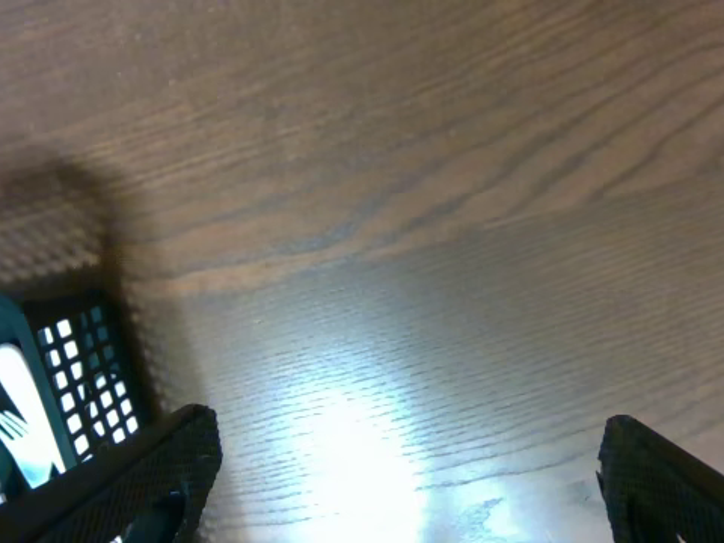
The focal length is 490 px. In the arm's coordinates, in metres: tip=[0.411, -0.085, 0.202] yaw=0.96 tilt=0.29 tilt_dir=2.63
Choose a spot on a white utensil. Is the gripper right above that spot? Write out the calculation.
White utensil: at (9, 364)
Spot straight below the gripper: (417, 277)
Error right in the picture ~ -0.267 m
Error up in the picture ~ -0.059 m
Picture right, in the arm's axes = (cos(yaw), sin(yaw)) = (cos(0.96), sin(0.96)) = (0.574, 0.819)
Picture up, in the arm's axes = (-sin(yaw), cos(yaw)) = (-0.819, 0.574)
Move = error right * picture right + error up * picture up = -0.267 * (0.574, 0.819) + (-0.059) * (-0.819, 0.574) = (-0.105, -0.253) m
Target = tip + move = (0.411, -0.085) + (-0.105, -0.253) = (0.306, -0.338) m
Length of the move = sqrt((-0.105)**2 + (-0.253)**2) = 0.274 m
Lined up (within 0.02 m)? 0.274 >= 0.02, so no
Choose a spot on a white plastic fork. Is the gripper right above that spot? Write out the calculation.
White plastic fork: at (23, 444)
Spot straight below the gripper: (417, 277)
Error right in the picture ~ -0.264 m
Error up in the picture ~ -0.114 m
Picture right, in the arm's axes = (cos(yaw), sin(yaw)) = (cos(0.96), sin(0.96)) = (0.574, 0.819)
Picture up, in the arm's axes = (-sin(yaw), cos(yaw)) = (-0.819, 0.574)
Move = error right * picture right + error up * picture up = -0.264 * (0.574, 0.819) + (-0.114) * (-0.819, 0.574) = (-0.058, -0.282) m
Target = tip + move = (0.411, -0.085) + (-0.058, -0.282) = (0.353, -0.367) m
Length of the move = sqrt((-0.058)**2 + (-0.282)**2) = 0.288 m
Lined up (within 0.02 m)? 0.288 >= 0.02, so no
